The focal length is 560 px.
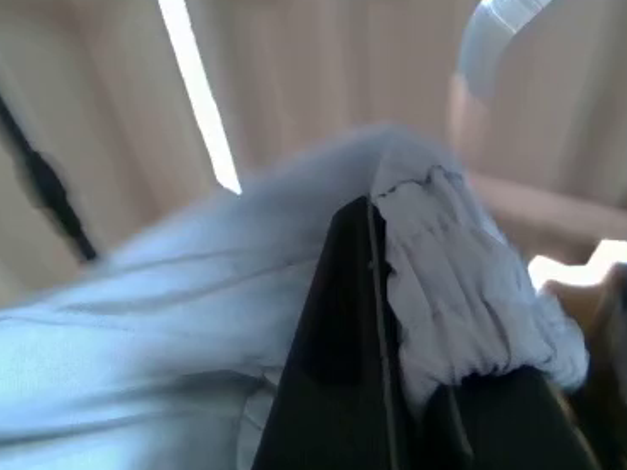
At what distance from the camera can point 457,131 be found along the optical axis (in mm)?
914

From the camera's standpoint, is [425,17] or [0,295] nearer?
[425,17]

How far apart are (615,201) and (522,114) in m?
0.325

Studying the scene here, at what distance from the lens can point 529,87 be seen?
2.856 ft

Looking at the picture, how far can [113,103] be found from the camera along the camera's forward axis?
80.3 cm

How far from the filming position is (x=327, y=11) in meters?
0.761

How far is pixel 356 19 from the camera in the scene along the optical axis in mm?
774

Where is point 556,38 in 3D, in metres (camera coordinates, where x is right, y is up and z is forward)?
(0.366, 0.297, 0.812)

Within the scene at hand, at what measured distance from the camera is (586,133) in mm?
934

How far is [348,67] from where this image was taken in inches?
32.51

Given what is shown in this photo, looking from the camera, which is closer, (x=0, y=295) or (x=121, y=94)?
(x=121, y=94)

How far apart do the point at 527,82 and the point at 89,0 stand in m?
0.639

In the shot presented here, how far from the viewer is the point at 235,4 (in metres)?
0.735

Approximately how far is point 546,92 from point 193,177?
1.937 ft

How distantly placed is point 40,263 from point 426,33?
777 mm

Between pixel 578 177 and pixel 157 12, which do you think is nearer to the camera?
pixel 157 12

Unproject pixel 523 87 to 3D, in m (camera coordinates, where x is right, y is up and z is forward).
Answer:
(0.338, 0.238, 0.871)

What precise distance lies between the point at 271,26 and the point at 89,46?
23.9cm

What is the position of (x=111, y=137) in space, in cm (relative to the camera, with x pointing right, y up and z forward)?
(-29.8, 14.6, 84.1)

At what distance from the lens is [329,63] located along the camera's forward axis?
2.683ft

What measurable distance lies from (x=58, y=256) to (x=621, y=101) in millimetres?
1010
